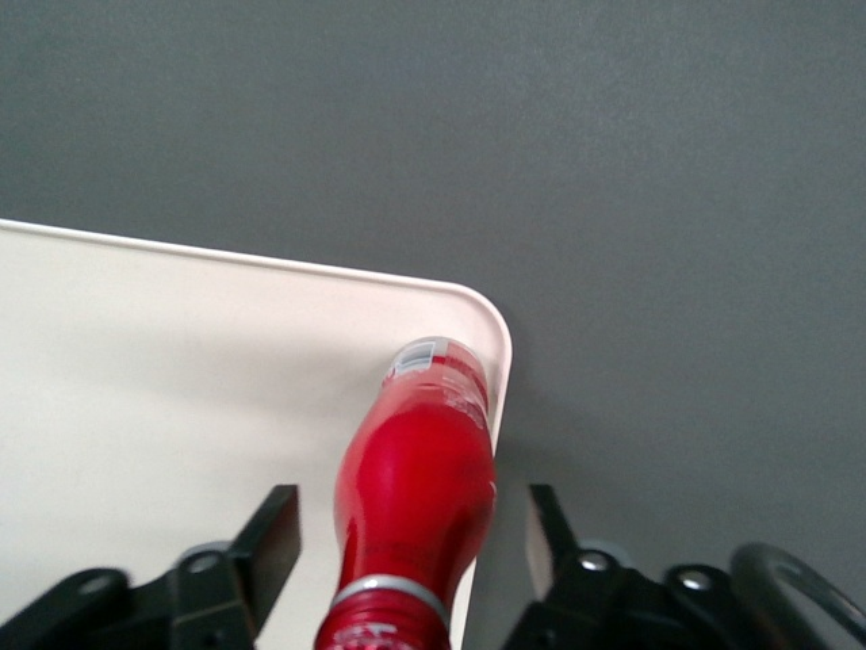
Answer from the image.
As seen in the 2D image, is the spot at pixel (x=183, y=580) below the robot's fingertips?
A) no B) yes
B) yes
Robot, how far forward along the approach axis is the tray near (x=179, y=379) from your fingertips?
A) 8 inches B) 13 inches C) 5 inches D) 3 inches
C) 5 inches
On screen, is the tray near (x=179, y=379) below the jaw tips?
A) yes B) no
B) no
